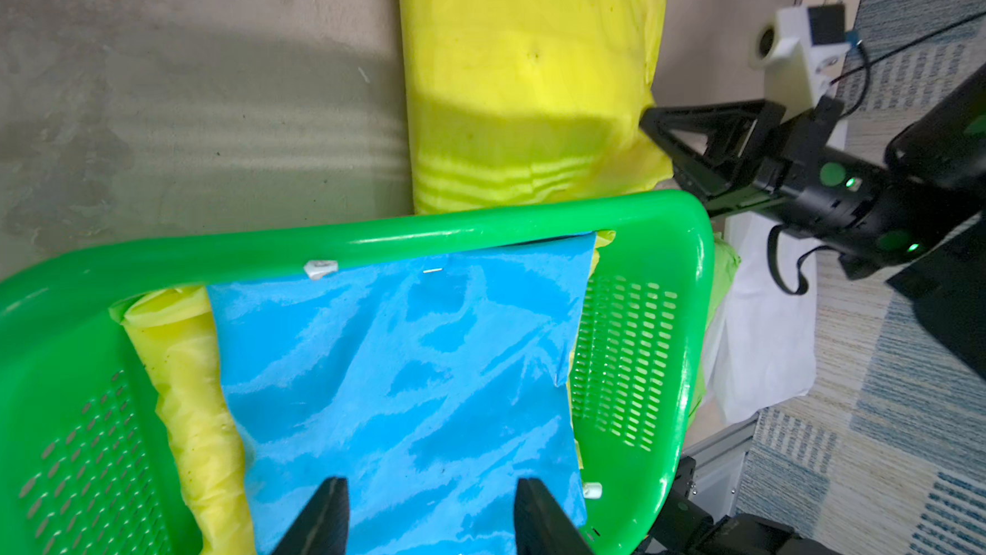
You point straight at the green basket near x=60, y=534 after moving 12.9cm to the left and 4.0cm down.
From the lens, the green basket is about 12.6cm away.
